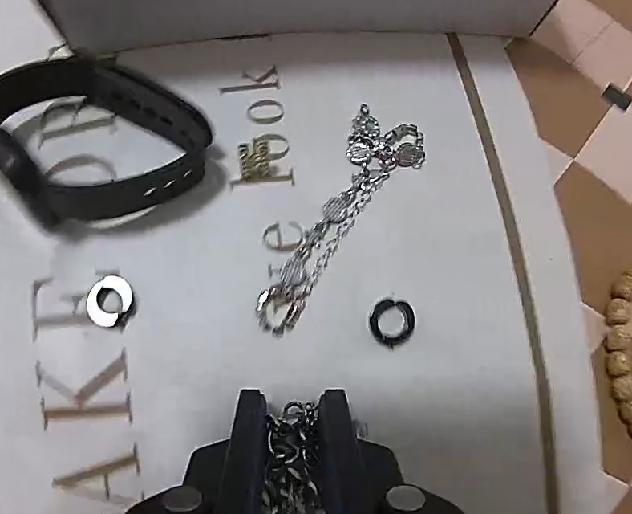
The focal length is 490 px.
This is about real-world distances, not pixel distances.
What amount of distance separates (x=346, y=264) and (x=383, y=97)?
0.200ft

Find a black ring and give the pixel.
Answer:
[390, 322]

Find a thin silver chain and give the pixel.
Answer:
(342, 220)

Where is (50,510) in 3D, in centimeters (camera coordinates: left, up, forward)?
(7.8, -7.5, 11.6)

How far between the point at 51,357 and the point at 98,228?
42 mm

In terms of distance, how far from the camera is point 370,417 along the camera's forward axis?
136mm

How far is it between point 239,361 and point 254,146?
0.217ft

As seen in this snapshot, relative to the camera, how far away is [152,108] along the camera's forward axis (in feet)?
0.46

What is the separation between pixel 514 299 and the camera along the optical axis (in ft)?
0.49

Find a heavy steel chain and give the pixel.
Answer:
(297, 477)

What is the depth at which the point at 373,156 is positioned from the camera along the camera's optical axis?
15.6cm

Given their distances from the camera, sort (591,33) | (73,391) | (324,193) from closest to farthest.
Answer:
(73,391), (324,193), (591,33)

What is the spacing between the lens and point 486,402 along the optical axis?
0.461 ft

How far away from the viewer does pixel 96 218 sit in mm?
132

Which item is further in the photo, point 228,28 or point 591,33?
point 591,33

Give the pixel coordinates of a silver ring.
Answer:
[111, 302]

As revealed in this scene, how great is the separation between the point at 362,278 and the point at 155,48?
108 mm

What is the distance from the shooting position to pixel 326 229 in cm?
14.8

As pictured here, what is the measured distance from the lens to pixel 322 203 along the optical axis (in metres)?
0.15

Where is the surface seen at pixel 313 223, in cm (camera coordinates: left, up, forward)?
(0.1, 1.0, 14.8)

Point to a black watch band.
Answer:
(85, 152)

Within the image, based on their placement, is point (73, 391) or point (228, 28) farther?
point (228, 28)
